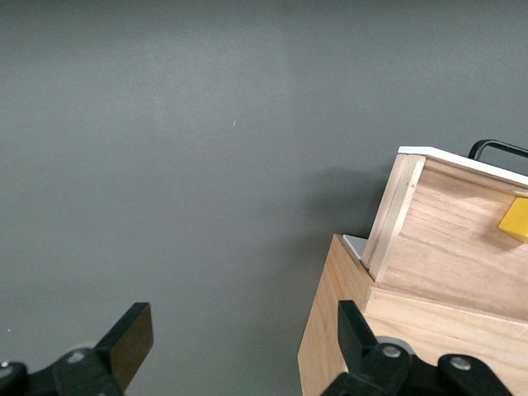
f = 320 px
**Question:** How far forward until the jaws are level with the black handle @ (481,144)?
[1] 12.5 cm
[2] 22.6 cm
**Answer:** [2]

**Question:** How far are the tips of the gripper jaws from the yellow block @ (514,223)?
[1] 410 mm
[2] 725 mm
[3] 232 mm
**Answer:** [1]

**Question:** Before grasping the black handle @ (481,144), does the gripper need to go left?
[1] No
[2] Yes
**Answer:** [1]

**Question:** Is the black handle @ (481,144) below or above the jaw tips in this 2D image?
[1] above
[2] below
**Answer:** [1]

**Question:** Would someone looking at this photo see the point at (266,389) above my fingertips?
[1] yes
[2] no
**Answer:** [2]

